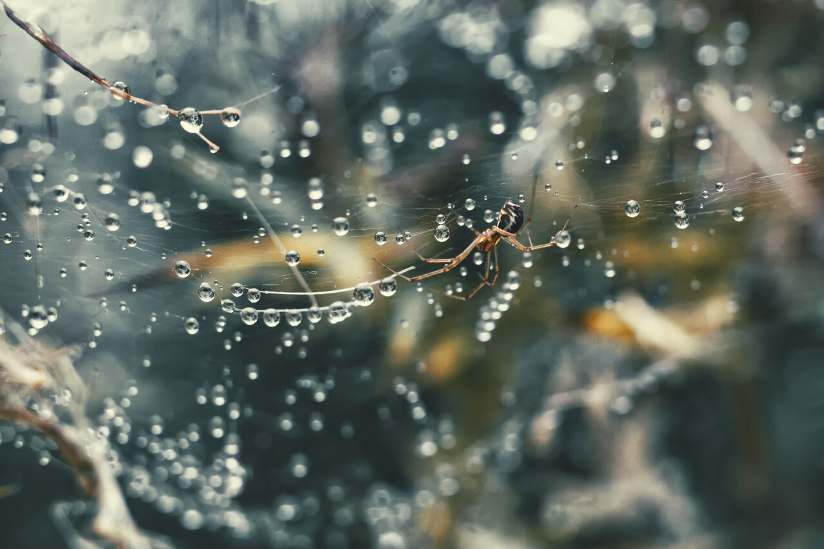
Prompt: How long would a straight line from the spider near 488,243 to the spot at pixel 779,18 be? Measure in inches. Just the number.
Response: 1.4

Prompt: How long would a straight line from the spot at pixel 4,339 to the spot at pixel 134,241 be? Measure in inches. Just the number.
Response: 0.7

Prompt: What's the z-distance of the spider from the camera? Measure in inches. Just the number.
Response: 2.0

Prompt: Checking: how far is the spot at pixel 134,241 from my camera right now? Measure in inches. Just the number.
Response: 1.8

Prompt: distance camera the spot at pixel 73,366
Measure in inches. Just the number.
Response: 2.2

